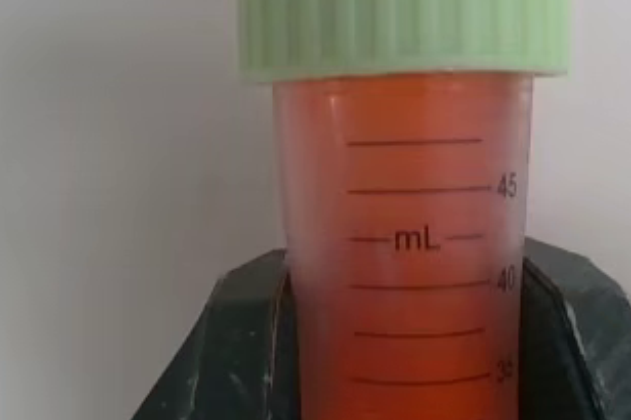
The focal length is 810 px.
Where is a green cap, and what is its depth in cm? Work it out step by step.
Location: (406, 3)
Edges: (241, 12), (566, 3)
Size in the image = √((566 - 241)² + (12 - 3)²) = 325 px
Physical size ≈ 3.1 cm
Depth = focal length × physical size / size in the image = 810 × 3.1 / 325 = 7.7 cm
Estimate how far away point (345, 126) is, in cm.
7.7
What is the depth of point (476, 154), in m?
0.077
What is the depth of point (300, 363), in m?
0.085
